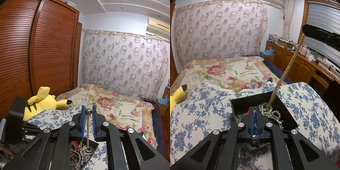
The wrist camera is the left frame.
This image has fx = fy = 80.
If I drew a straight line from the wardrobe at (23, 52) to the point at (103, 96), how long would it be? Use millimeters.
Looks like 1245 millimeters.

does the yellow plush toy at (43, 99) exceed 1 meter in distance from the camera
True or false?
False

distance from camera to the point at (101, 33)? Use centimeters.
Estimated at 177.5 centimeters.

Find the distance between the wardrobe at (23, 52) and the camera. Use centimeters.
Looks like 61.2 centimeters.

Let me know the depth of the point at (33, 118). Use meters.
It's 0.355 meters away.

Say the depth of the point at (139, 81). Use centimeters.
I'd estimate 162.0 centimeters.

